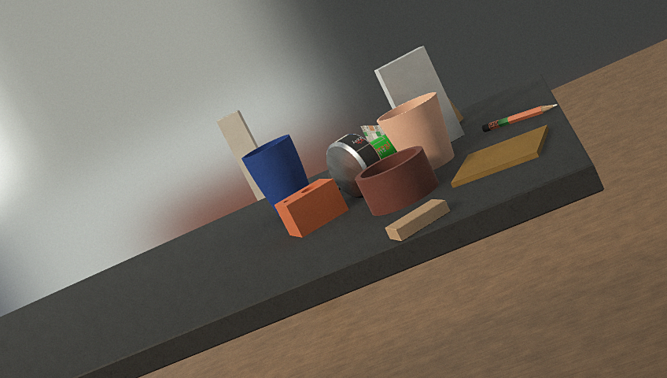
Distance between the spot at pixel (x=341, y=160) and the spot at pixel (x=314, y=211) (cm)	8.4
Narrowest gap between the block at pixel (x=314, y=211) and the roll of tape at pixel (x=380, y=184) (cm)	6.3
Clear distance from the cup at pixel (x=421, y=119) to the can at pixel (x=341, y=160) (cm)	2.2
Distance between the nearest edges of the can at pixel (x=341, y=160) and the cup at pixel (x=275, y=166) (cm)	8.5
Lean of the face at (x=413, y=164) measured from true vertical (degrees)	0
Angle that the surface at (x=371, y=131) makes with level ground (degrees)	90
